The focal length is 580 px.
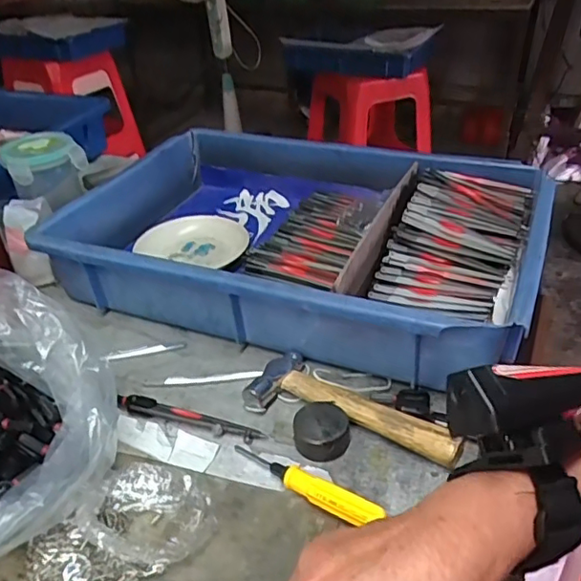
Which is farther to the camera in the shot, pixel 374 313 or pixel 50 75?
pixel 50 75

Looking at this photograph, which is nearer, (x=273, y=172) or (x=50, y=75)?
(x=273, y=172)

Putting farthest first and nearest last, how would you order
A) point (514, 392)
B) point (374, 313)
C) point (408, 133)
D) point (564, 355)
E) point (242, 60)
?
1. point (242, 60)
2. point (408, 133)
3. point (564, 355)
4. point (374, 313)
5. point (514, 392)

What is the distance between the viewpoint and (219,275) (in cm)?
44.8

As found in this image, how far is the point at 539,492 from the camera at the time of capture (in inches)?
9.73

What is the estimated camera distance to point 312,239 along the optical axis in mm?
592

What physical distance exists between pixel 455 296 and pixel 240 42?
2.07m

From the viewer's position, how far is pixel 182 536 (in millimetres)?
350

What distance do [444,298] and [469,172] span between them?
162 millimetres

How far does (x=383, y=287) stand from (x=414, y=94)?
5.243 ft

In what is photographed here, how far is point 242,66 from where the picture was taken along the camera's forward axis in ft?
7.71

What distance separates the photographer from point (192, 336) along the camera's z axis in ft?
1.70

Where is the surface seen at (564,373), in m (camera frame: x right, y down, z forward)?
(0.130, 0.039, 0.273)

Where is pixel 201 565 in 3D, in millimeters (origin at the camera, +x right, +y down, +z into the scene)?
(-52, 161, 339)

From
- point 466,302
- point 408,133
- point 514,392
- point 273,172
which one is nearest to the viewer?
point 514,392

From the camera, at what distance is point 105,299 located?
0.54m

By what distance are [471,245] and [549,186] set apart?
0.309 feet

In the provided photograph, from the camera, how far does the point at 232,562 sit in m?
0.34

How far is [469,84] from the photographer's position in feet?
8.39

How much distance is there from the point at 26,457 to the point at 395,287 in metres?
0.33

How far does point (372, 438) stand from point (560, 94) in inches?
92.23

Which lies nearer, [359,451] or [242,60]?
[359,451]

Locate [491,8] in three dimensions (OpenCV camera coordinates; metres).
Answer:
(0.733, -1.030, 2.104)
